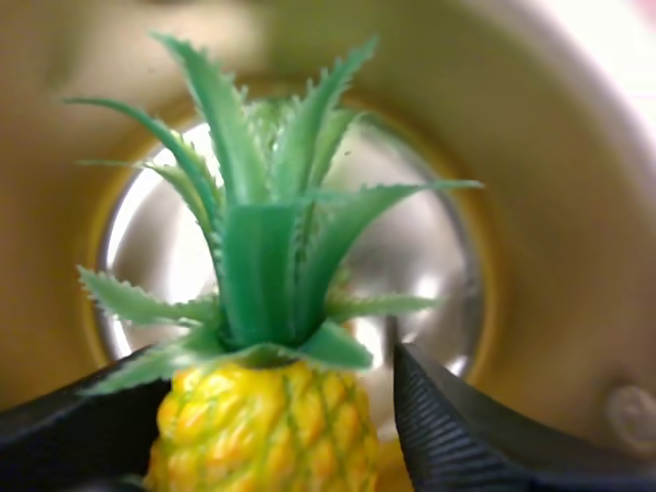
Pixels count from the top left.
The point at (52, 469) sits 7 cm from the camera.
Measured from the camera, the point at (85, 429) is 7 cm away.
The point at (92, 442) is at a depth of 7 cm.
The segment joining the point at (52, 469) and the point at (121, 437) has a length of 2 cm.
